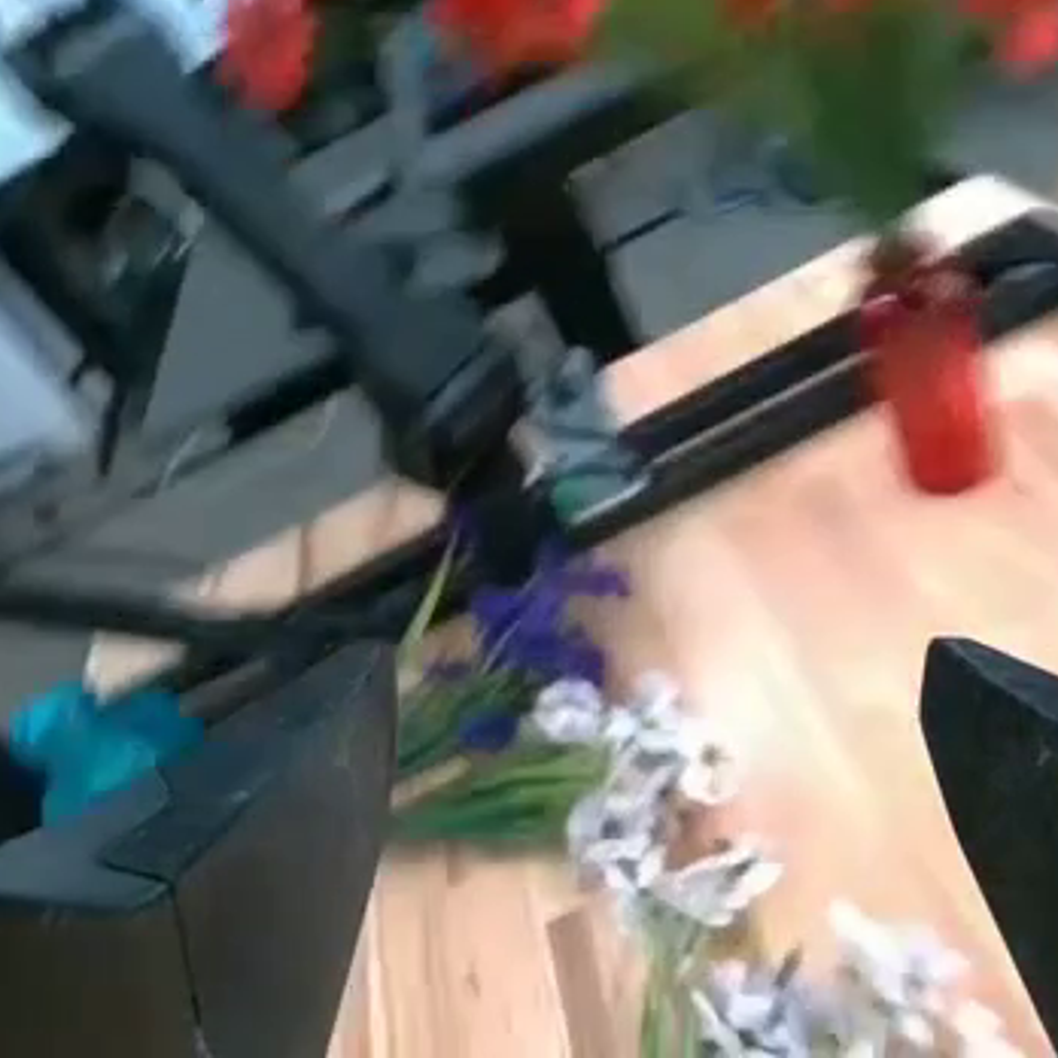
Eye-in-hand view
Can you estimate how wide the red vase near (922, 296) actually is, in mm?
50
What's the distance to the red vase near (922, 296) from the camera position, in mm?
450
